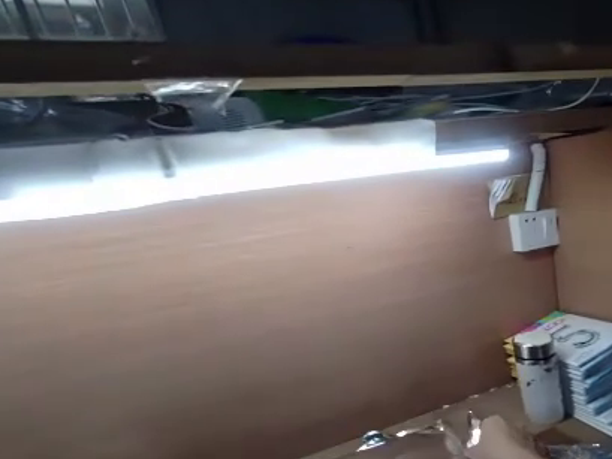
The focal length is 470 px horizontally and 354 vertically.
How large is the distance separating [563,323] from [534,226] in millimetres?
239

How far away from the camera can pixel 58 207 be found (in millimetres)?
480

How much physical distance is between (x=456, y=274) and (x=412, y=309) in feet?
0.360

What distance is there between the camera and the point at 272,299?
2.251ft

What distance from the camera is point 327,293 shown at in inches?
27.39

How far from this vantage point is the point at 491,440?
0.470 meters

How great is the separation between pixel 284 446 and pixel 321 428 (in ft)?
0.209

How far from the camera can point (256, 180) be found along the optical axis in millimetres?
501

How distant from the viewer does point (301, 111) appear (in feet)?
1.965

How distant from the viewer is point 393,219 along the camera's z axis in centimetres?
71.6

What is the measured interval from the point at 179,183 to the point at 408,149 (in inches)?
9.06

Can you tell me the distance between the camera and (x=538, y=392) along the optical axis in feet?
2.050

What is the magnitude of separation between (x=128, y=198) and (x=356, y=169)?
0.212 metres

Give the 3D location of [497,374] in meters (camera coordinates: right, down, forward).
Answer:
(0.355, 0.364, 0.803)

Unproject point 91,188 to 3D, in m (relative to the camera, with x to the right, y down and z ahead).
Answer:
(-0.171, -0.042, 0.477)

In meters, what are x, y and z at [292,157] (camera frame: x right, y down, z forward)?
(-0.007, -0.092, 0.504)

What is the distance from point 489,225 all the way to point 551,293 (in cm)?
23.7

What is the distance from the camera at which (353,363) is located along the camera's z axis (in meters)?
0.714
